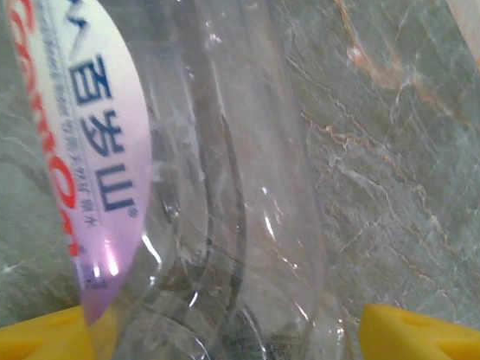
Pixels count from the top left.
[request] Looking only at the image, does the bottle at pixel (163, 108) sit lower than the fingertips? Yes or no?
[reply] no
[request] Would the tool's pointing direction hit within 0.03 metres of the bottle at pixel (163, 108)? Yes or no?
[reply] no
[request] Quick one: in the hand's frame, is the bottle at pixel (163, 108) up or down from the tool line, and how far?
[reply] up 0.050 metres
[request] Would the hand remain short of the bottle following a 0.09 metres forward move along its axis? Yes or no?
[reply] no
